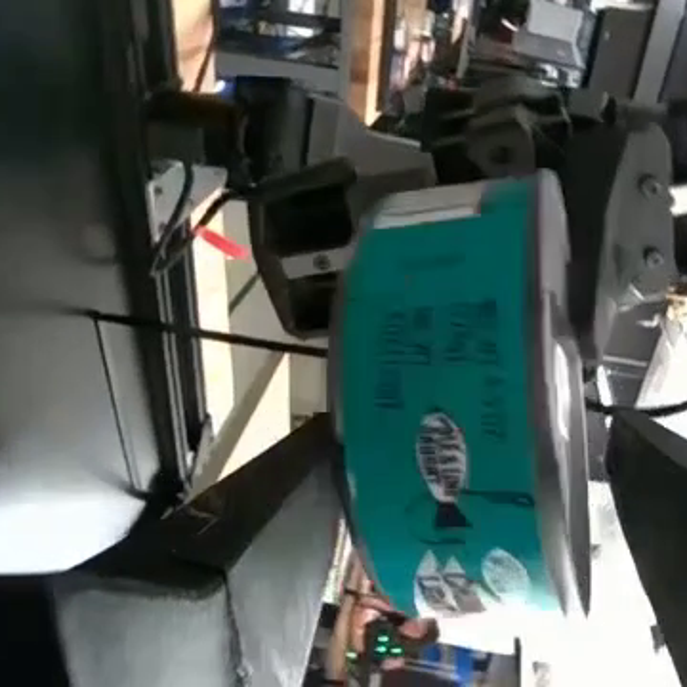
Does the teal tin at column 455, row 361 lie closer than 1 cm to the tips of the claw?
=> No.
